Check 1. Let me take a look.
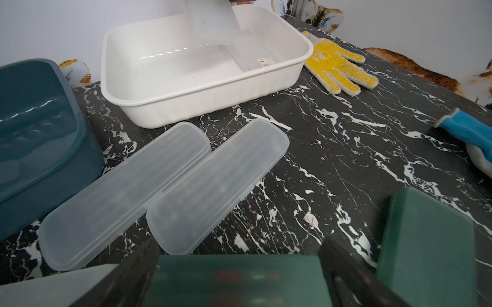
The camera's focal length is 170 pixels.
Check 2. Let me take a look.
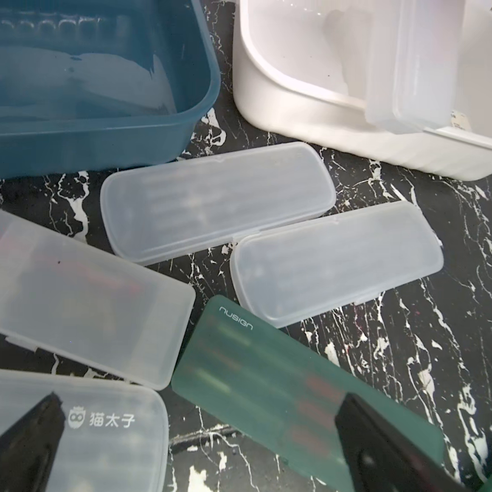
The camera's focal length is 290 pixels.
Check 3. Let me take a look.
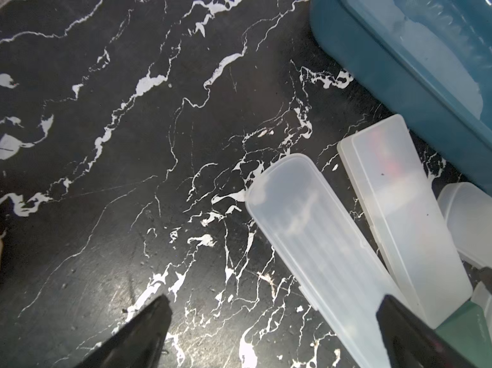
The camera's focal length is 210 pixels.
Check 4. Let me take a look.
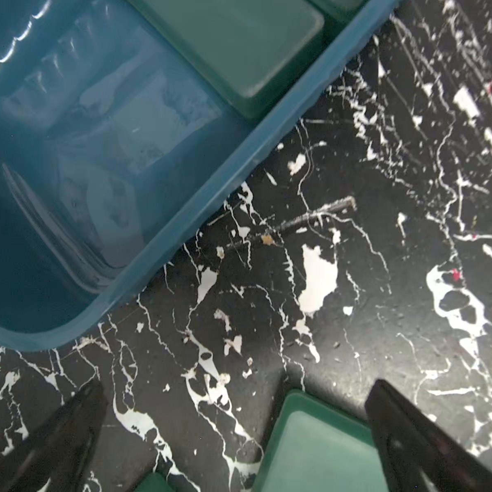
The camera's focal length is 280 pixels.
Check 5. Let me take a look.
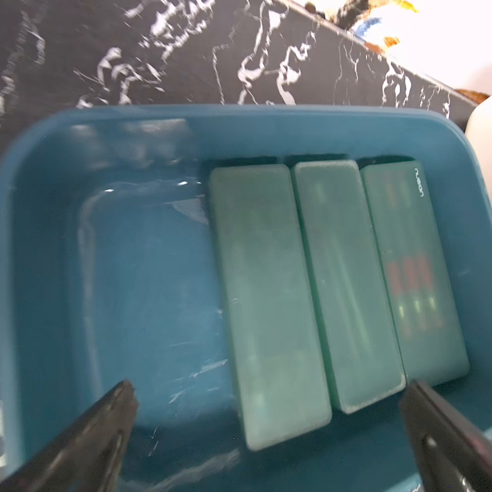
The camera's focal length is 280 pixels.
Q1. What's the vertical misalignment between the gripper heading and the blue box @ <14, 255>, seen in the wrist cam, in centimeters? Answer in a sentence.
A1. Moving 1.7 centimetres up aligns it.

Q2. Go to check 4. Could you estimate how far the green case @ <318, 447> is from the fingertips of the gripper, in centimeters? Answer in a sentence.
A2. The fingertips are 8.6 centimetres from the green case @ <318, 447>.

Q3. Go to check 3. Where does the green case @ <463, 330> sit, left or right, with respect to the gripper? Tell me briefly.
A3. Easy: right.

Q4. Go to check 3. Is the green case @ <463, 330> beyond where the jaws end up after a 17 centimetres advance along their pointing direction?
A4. No

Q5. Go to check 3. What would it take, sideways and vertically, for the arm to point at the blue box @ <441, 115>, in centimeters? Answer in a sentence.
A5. Jog 14.8 centimetres right and 5.4 centimetres up.

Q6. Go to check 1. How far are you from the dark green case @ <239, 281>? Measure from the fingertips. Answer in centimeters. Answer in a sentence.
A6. It's 10.0 centimetres.

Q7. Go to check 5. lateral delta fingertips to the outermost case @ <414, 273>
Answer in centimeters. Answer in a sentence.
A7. That's 13.2 centimetres right.

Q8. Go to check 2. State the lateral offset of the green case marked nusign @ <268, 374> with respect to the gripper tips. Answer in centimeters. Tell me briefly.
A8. Should be 4.5 centimetres right.

